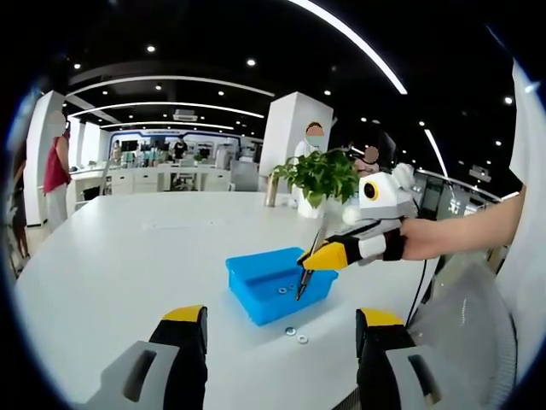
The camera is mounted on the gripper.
Q: Tell me the distance from the viewpoint to the point at column 178, row 224. (Unit: centimetres) Answer in a sentence.
A: Seen from the camera, the point at column 178, row 224 lies at a depth of 52.5 cm.
Q: the depth at the point at column 287, row 104? (Unit: centimetres) Answer in a sentence.
A: The point at column 287, row 104 is at a depth of 268.5 cm.
Q: Based on this photo, what's the distance between the point at column 287, row 150 and the point at column 178, row 224? (Unit: centimetres) Answer in a sentence.
A: In the real scene, the point at column 287, row 150 and the point at column 178, row 224 are separated by 260.3 cm, point to point.
Q: distance from camera to the point at column 173, row 319? (Unit: centimetres) Answer in a sentence.
A: The depth of the point at column 173, row 319 is 7.3 cm.
Q: How far would I have to move to get from the point at column 260, row 210 to the point at column 287, row 104 in a straight line? (Unit: centimetres) Answer in a sentence.
A: The distance of the point at column 260, row 210 from the point at column 287, row 104 is about 273.4 cm.
Q: If I drew a straight line from the point at column 400, row 298 to the point at column 361, row 116, how long would it be? (Unit: centimetres) Answer in a sentence.
A: Measured point to point, the point at column 400, row 298 and the point at column 361, row 116 are 387.4 cm apart.
Q: What is the depth value of the point at column 260, row 210? (Unit: centimetres) Answer in a sentence.
A: The point at column 260, row 210 appears at a camera distance of 82.9 cm.
Q: What's the depth of the point at column 400, row 298 in this frame? (Unit: centimetres) Answer in a sentence.
A: The picture puts the point at column 400, row 298 at a depth of 32.1 cm.
